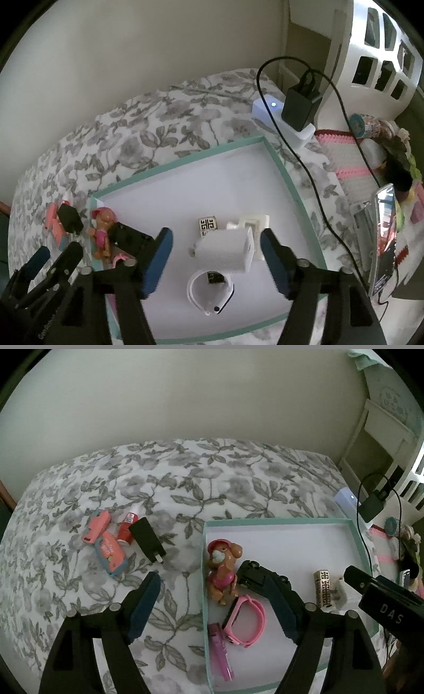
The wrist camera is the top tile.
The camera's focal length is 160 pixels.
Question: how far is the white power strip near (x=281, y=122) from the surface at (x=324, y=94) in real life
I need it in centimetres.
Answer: About 10.6 cm apart.

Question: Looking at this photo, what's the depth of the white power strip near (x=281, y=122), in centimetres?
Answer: 23.1 cm, roughly.

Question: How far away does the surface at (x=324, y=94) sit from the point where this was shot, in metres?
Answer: That's 0.203 m.

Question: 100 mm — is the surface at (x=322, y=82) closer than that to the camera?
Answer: No.

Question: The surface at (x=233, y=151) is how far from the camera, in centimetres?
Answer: Roughly 22.9 cm from the viewpoint.

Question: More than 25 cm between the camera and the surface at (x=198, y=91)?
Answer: Yes.

